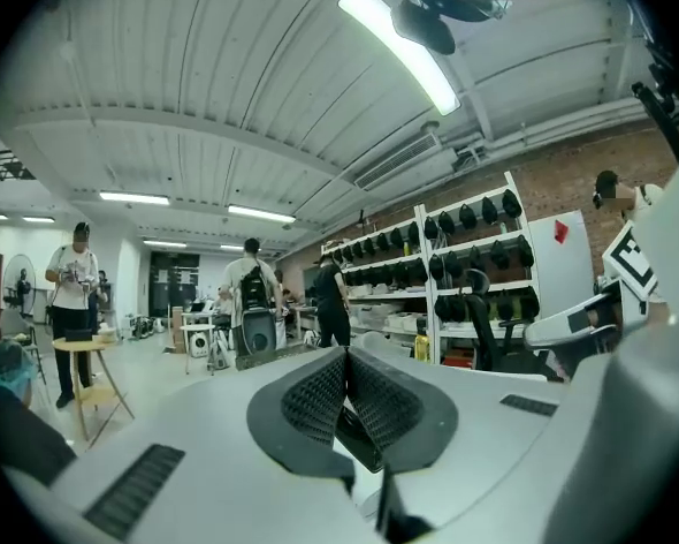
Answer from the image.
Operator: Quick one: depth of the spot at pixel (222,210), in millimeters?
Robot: It's about 3227 mm away.
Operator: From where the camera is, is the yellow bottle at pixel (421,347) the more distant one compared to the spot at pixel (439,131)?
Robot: No.
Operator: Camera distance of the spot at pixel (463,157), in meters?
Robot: Approximately 1.731 m.
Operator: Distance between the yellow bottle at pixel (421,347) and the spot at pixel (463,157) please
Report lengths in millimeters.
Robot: About 2531 mm.
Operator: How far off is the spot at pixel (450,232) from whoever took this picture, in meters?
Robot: I'd say 1.650 m.
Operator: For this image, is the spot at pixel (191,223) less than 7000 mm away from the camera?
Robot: Yes.
